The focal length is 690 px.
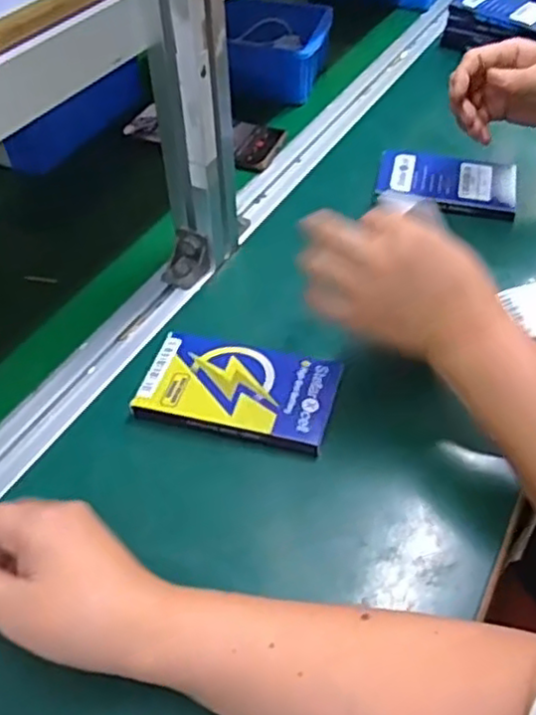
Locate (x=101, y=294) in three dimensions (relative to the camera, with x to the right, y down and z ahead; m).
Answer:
(-0.136, -0.051, 0.584)

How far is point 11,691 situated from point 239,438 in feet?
0.642

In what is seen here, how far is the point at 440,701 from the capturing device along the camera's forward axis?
11.86 inches

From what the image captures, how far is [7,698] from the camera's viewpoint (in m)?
0.358

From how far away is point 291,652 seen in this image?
319 millimetres

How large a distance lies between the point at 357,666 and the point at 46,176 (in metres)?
0.578

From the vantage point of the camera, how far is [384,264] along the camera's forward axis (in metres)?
0.423

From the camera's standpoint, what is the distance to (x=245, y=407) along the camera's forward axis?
18.86 inches

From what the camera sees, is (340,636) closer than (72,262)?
Yes

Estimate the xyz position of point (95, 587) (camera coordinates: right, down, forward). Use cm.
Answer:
(-8.1, 11.0, 33.1)

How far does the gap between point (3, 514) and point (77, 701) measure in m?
0.103

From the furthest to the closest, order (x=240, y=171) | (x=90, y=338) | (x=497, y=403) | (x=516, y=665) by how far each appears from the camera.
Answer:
(x=240, y=171), (x=90, y=338), (x=497, y=403), (x=516, y=665)

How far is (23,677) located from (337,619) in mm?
170

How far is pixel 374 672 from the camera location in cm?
30.9

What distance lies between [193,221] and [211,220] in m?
0.015

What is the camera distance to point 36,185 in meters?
0.716

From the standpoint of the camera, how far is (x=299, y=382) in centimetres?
49.2

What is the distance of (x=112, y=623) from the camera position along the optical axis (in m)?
0.324

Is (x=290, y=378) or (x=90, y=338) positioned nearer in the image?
(x=290, y=378)

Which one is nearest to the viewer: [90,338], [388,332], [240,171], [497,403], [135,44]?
[497,403]

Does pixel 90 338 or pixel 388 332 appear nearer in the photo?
pixel 388 332

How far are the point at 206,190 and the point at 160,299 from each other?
9.7 cm

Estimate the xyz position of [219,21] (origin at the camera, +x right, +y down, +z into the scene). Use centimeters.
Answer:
(-3.2, -22.6, 47.7)
